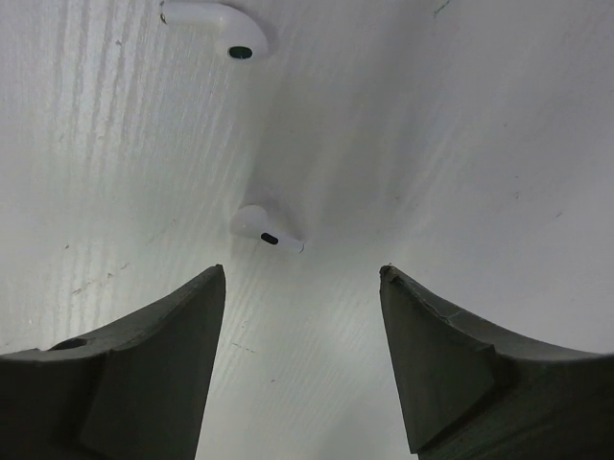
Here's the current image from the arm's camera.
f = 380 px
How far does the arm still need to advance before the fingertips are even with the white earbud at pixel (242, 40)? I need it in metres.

0.030

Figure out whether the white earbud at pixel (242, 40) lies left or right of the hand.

left

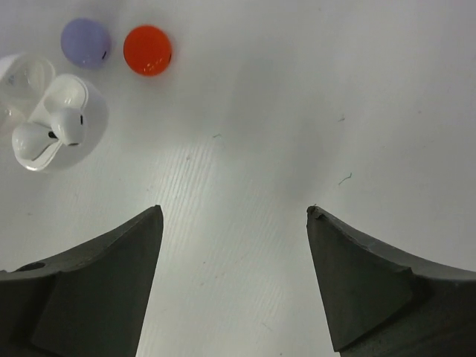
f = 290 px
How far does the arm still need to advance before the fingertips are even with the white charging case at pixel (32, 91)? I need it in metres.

0.028

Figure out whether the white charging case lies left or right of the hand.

left

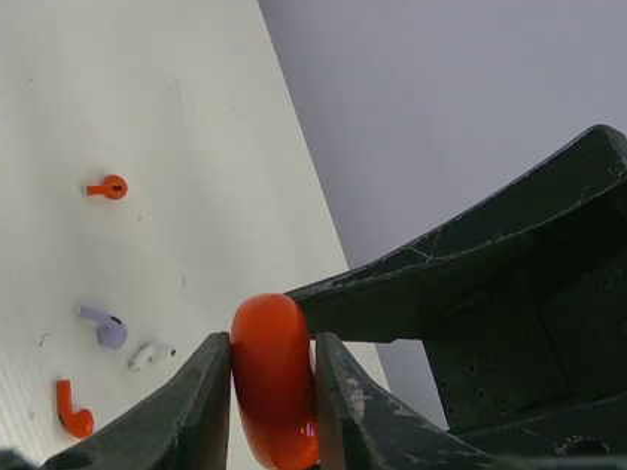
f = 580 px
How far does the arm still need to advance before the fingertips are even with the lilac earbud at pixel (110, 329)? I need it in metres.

0.103

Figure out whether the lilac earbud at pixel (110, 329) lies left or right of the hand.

left

